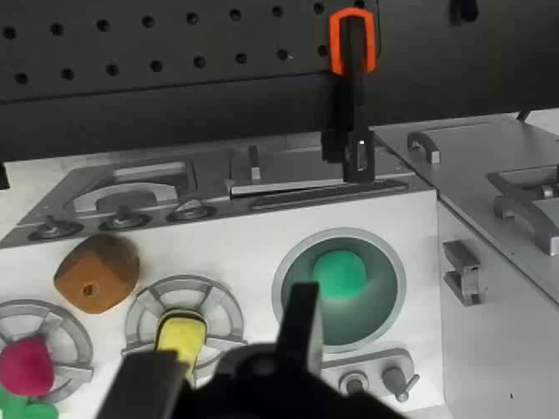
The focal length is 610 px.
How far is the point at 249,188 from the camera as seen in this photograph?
0.765m

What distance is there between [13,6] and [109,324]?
419 mm

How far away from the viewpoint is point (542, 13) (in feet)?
1.371

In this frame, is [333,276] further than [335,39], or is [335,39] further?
[333,276]

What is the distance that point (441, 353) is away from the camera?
77.9 cm

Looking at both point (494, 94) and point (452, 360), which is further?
point (452, 360)

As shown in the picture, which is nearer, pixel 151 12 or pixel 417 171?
pixel 151 12

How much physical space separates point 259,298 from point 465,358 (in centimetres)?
25.5

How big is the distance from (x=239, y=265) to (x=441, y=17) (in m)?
0.400

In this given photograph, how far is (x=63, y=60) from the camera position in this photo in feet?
1.328

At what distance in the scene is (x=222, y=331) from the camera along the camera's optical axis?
0.737m

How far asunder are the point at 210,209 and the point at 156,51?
0.343 metres

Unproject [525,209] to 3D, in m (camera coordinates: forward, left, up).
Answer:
(0.601, -0.251, 0.001)

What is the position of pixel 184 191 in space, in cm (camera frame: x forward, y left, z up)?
(79.3, 11.5, 2.2)

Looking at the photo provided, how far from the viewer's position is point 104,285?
657 mm

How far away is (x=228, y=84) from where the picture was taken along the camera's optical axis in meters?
0.413

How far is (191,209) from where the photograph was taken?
739 millimetres
